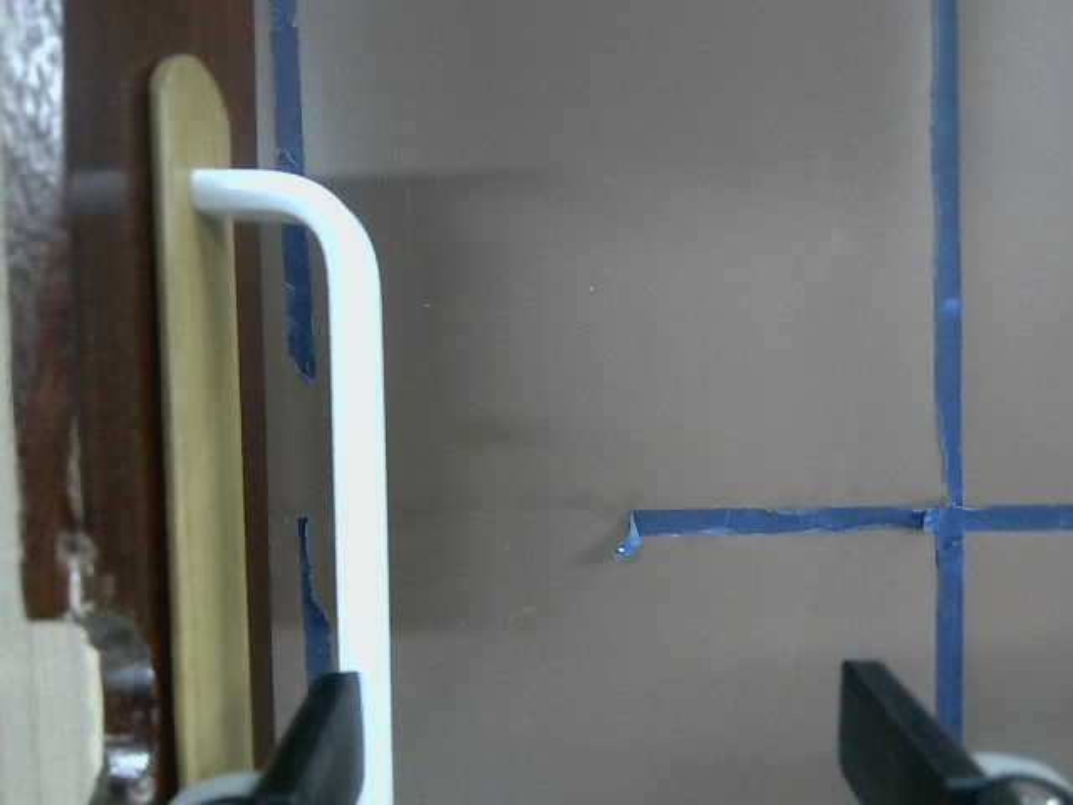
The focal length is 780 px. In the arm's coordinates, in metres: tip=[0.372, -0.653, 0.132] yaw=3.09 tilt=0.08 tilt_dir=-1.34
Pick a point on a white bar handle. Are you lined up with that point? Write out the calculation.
White bar handle: pixel (361, 505)
Going straight down, the gripper lands at: (581, 553)
Error right in the picture ~ -0.048 m
Error up in the picture ~ 0.039 m
Picture right, in the arm's axes = (cos(yaw), sin(yaw)) = (cos(3.09), sin(3.09)) = (-0.999, 0.052)
Picture up, in the arm's axes = (-sin(yaw), cos(yaw)) = (-0.052, -0.999)
Move = error right * picture right + error up * picture up = -0.048 * (-0.999, 0.052) + 0.039 * (-0.052, -0.999) = (0.046, -0.041) m
New position = tip + move = (0.372, -0.653) + (0.046, -0.041) = (0.418, -0.694) m
Length of the move = sqrt(0.046**2 + (-0.041)**2) = 0.062 m
Lined up (within 0.02 m)? 0.062 >= 0.02, so no
